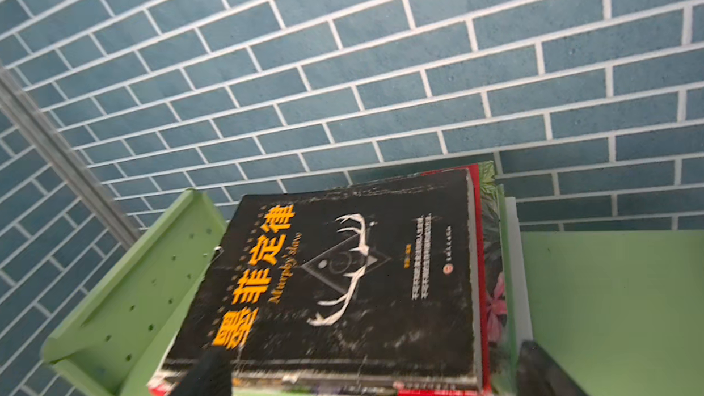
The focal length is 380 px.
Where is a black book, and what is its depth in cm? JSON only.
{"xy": [336, 299], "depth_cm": 25.7}
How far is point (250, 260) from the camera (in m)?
0.312
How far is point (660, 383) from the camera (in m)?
0.225
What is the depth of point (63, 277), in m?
0.729
